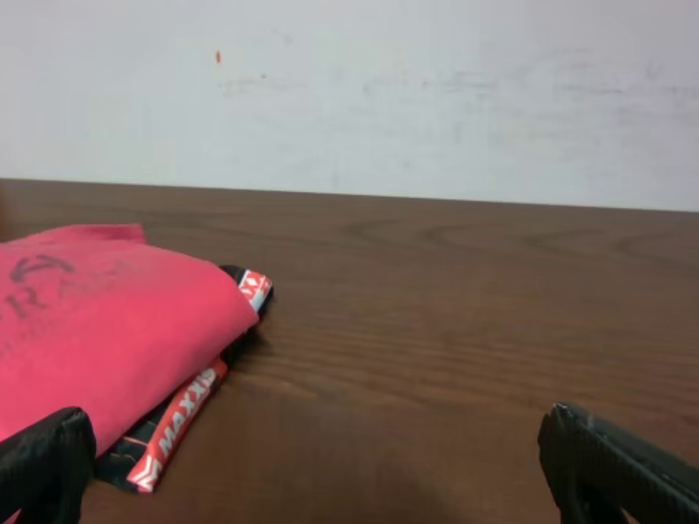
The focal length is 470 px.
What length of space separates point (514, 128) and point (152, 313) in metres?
0.464

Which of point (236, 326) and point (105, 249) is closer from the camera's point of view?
point (236, 326)

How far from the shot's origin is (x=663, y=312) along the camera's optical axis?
1.393 ft

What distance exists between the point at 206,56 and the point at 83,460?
1.804 feet

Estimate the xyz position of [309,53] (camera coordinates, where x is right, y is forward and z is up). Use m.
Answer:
(-0.046, 0.536, 0.238)

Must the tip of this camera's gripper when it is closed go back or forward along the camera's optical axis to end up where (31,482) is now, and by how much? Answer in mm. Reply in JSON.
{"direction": "back", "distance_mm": 22}

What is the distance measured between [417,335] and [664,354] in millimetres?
190

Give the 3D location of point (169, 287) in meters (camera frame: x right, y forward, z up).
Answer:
(-0.112, 0.287, -0.016)

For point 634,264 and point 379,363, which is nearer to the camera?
point 379,363

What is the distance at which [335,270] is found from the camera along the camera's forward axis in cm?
46.4

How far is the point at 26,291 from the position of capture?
27.2 cm

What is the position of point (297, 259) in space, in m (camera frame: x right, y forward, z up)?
(-0.053, 0.478, 0.002)

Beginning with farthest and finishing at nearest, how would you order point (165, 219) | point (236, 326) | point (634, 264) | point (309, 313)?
point (165, 219), point (634, 264), point (309, 313), point (236, 326)

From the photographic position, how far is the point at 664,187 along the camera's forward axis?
58.7 cm

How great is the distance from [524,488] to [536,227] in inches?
13.55

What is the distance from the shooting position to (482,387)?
1.113ft

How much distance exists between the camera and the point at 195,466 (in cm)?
27.4

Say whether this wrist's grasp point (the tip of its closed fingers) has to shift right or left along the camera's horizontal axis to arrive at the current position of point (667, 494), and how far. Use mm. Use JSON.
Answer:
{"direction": "right", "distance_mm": 50}

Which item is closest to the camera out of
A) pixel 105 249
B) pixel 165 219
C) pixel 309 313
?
pixel 105 249

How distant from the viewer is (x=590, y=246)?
0.519 m

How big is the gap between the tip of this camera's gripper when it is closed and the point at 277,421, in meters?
0.227

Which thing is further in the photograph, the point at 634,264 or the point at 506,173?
the point at 506,173

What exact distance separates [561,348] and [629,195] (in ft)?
1.035

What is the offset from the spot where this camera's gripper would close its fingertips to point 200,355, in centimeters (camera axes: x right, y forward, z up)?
(-8.5, 18.9, -2.4)

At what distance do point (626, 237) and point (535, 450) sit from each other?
0.339 metres

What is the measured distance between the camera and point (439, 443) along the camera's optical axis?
0.298m

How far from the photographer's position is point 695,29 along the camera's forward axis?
1.646 feet
